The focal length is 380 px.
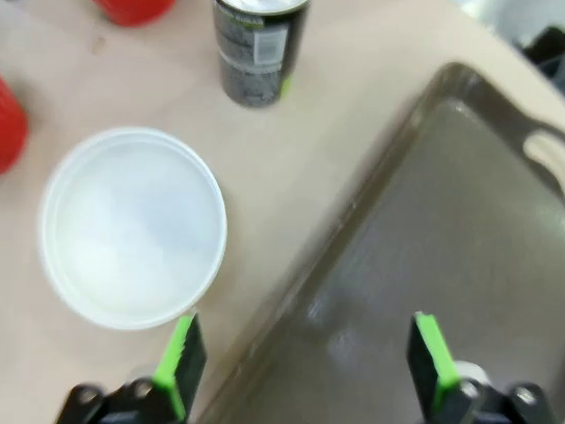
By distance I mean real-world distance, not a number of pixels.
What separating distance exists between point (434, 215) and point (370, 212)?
51 mm

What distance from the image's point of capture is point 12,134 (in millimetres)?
223

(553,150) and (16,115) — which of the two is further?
(553,150)

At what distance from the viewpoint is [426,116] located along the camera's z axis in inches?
10.79

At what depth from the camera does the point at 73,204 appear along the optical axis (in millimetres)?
220

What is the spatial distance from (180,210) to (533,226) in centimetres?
28.2

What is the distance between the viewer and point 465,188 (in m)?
0.268

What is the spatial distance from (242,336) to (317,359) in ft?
0.174

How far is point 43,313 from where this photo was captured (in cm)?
23.2

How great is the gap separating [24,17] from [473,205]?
1.405 ft

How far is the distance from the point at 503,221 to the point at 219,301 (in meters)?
0.226

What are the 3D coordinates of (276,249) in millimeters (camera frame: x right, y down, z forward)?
(-4, 25, 252)

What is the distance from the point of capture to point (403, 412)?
0.242m

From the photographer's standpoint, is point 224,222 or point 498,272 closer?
point 224,222

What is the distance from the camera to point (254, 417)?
0.234m

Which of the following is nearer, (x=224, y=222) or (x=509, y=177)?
(x=224, y=222)

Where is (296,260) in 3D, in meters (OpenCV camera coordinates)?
(0.009, 0.033, 0.253)

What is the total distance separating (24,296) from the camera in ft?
0.761

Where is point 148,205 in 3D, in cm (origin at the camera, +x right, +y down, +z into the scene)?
(-9.2, -0.5, 24.8)

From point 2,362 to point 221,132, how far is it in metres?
0.252

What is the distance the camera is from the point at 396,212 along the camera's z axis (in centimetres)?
26.0
